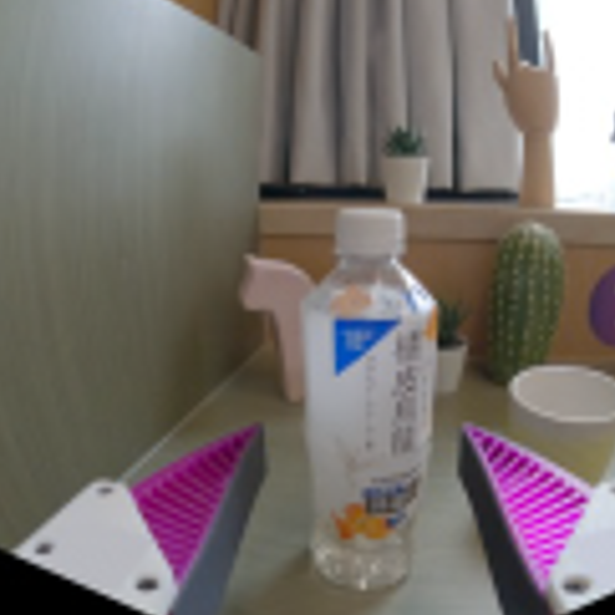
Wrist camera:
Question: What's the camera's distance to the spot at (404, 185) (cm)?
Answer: Approx. 53.7 centimeters.

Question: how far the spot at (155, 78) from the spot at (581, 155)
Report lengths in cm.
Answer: Approx. 106.3 centimeters.

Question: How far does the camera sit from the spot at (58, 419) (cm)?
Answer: Approx. 26.6 centimeters.

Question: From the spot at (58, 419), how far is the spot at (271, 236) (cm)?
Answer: Approx. 39.6 centimeters.

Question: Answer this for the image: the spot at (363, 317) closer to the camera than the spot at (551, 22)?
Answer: Yes.

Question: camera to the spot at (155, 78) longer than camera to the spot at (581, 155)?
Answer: No.

